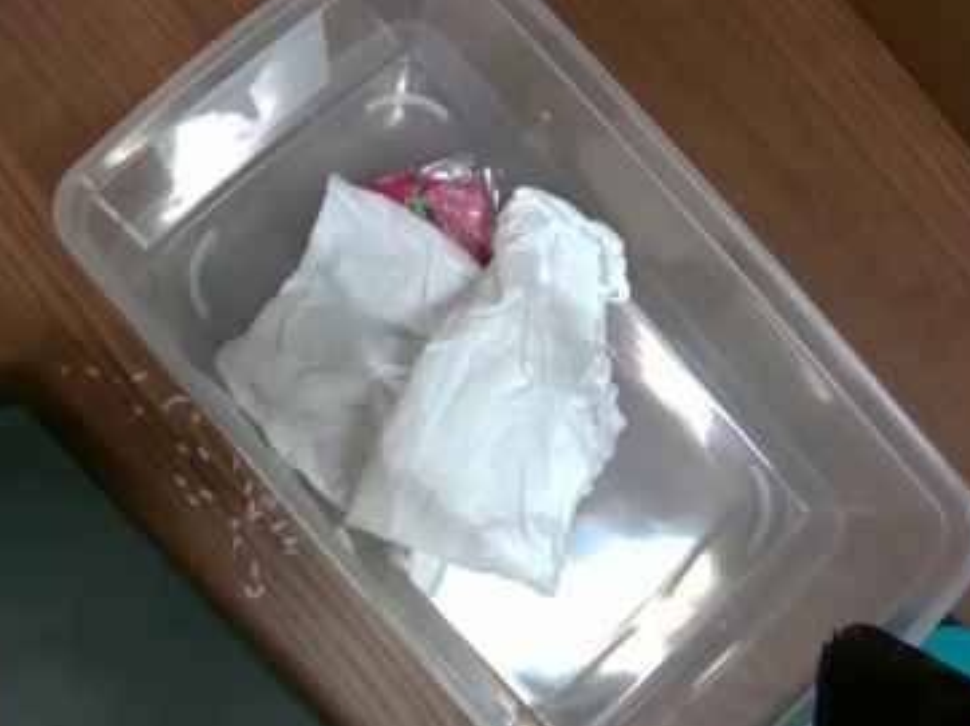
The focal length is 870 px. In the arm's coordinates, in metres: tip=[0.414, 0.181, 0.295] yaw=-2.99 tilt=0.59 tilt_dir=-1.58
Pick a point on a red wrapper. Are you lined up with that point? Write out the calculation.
Red wrapper: pixel (443, 188)
Spot straight below the gripper: (334, 514)
Offset right in the picture: about 0.046 m
Offset up in the picture: about 0.142 m
Picture right, in the arm's axes = (cos(yaw), sin(yaw)) = (cos(-2.99), sin(-2.99)) = (-0.989, -0.151)
Picture up, in the arm's axes = (-sin(yaw), cos(yaw)) = (0.151, -0.989)
Move = offset right * picture right + offset up * picture up = 0.046 * (-0.989, -0.151) + 0.142 * (0.151, -0.989) = (-0.024, -0.147) m
Goal = tip + move = (0.414, 0.181) + (-0.024, -0.147) = (0.390, 0.034) m
Distance to move = sqrt((-0.024)^2 + (-0.147)^2) = 0.149 m
Lined up (within 0.02 m)? 0.149 >= 0.02, so no
